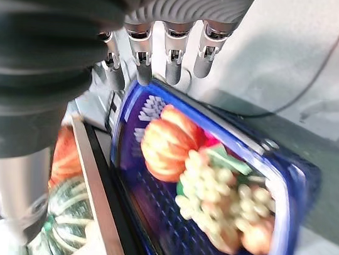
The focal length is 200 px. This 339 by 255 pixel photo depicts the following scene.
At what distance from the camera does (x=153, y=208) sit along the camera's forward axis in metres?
0.460

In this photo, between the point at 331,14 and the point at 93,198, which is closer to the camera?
the point at 93,198

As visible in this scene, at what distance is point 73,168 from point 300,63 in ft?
2.193

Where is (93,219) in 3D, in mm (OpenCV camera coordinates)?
(-158, 191, 404)

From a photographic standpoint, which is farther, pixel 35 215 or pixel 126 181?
pixel 126 181

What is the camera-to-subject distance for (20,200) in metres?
0.060

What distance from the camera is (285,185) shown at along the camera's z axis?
0.216 meters

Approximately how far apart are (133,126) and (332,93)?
49.7cm

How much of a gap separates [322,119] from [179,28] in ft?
1.668

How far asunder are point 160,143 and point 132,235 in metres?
0.198

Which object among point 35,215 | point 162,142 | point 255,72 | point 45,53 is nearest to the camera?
point 45,53

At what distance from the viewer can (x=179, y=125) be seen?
0.470 meters

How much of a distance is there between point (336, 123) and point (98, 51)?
574 mm

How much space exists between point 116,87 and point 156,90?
9.10 inches

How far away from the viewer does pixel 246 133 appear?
0.247 m

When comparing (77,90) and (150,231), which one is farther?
(150,231)

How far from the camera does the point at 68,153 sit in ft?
1.786

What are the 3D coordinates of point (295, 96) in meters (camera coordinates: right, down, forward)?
(0.325, -0.079, 0.536)

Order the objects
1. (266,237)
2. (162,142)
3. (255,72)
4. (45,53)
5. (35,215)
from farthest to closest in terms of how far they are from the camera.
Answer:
(255,72) → (162,142) → (266,237) → (35,215) → (45,53)

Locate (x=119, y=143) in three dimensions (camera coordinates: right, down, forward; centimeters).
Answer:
(-14.1, 4.7, 54.4)

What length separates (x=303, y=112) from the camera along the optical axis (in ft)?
1.703

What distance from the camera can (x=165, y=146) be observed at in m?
0.451

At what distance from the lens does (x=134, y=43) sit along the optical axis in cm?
14.4
